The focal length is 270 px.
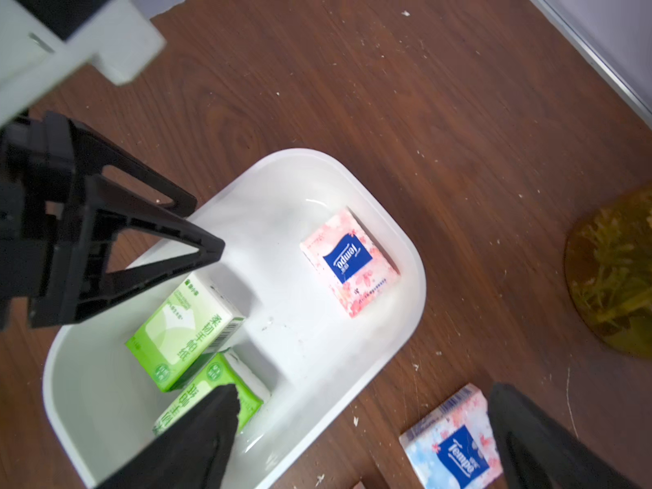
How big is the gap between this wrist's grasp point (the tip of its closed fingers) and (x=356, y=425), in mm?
169

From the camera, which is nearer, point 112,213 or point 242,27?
point 112,213

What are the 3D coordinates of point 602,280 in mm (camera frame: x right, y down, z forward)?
(232, 28, 209)

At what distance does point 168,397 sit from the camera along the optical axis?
0.247 metres

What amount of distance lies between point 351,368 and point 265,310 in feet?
0.301

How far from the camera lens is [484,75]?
0.313 metres

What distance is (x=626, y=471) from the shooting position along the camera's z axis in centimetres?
20.8

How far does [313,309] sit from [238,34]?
1.054 ft

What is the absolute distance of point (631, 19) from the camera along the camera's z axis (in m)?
0.257

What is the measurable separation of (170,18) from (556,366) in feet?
1.814

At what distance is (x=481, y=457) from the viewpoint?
0.197 m

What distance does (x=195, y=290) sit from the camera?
9.24 inches

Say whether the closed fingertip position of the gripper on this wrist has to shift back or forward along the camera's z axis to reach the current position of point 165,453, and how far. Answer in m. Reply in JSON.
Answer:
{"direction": "back", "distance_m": 0.023}

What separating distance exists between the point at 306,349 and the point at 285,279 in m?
0.062

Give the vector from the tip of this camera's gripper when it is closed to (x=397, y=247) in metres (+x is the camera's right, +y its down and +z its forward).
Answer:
(0.047, -0.049, 0.131)

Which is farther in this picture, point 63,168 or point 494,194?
point 494,194

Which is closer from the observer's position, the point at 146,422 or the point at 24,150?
the point at 24,150

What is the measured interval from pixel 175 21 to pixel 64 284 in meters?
0.355

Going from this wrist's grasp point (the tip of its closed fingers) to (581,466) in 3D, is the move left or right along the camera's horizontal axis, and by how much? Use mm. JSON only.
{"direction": "right", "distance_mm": 46}

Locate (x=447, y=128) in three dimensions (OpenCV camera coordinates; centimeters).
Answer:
(13.8, -12.2, 29.7)

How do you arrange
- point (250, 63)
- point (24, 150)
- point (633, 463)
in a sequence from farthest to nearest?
point (250, 63) → point (633, 463) → point (24, 150)

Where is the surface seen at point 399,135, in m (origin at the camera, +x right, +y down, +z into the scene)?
(0.083, -0.112, 0.298)

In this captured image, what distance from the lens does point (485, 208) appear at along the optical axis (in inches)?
10.70

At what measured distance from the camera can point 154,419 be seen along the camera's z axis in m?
0.238

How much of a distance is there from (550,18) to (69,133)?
490 mm

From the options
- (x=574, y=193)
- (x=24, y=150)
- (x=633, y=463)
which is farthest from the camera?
(x=574, y=193)

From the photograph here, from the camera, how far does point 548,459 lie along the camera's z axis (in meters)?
0.065
